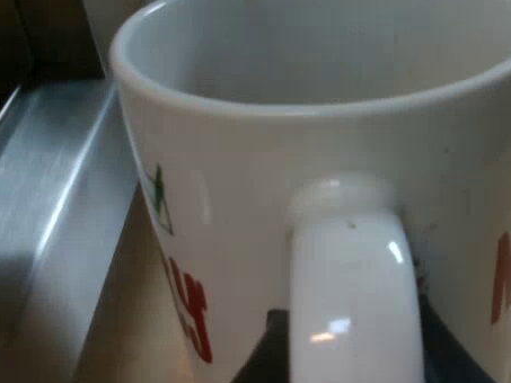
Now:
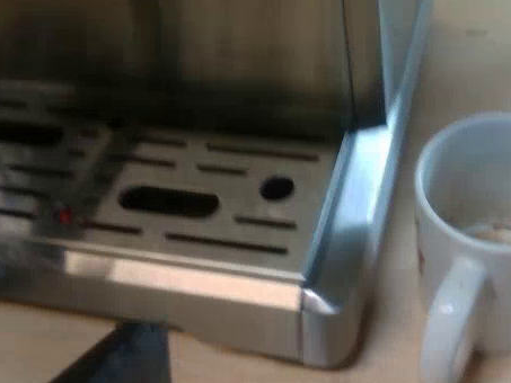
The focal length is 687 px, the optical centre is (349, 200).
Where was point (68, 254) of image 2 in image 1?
out of view
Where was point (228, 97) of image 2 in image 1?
out of view
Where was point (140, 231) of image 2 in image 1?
out of view
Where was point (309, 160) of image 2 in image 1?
out of view
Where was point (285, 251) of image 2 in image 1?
out of view
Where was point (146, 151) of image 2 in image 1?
out of view
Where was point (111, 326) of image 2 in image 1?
out of view
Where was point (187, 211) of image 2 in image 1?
out of view
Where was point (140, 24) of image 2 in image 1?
out of view
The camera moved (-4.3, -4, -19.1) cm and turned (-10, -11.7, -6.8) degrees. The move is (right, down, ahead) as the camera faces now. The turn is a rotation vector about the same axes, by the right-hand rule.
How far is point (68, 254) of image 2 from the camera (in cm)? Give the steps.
In image 1: out of view, so can't triangulate
Estimated depth ≈ 35.9 cm
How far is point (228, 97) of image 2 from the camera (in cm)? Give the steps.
In image 1: out of view, so can't triangulate
Estimated depth ≈ 42.1 cm
